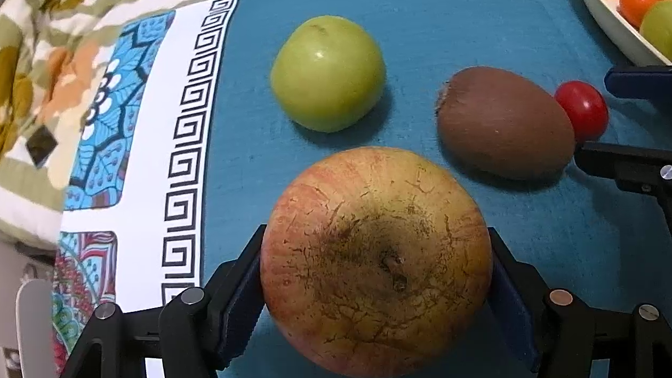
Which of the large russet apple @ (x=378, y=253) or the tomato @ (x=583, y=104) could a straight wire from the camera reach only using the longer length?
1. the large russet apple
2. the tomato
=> 2. the tomato
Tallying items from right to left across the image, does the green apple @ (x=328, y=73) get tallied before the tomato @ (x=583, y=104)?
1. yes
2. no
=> 2. no
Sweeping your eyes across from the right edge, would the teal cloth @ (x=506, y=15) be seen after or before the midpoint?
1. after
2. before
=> 2. before
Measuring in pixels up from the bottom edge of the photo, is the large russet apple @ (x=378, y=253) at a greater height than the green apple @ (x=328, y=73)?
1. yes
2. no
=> 2. no
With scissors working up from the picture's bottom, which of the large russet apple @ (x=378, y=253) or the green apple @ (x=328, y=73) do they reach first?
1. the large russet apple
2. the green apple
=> 1. the large russet apple
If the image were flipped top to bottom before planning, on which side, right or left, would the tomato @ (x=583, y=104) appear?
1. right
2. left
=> 1. right
